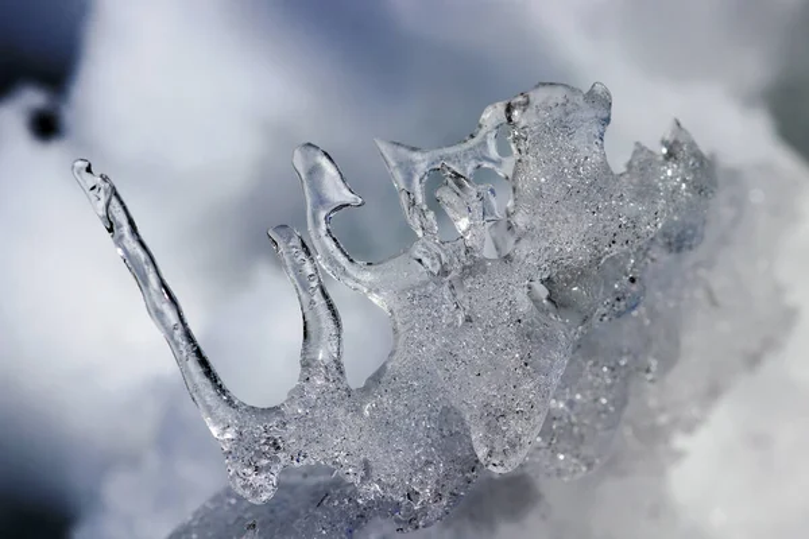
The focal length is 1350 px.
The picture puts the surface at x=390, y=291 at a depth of 17.7 cm.
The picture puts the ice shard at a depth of 18.0 cm.
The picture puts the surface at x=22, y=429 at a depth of 22.3 cm.
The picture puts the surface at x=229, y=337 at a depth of 23.8 cm.
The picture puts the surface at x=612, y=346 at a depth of 21.1 cm.
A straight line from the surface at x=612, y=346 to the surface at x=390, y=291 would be 4.9 cm long.
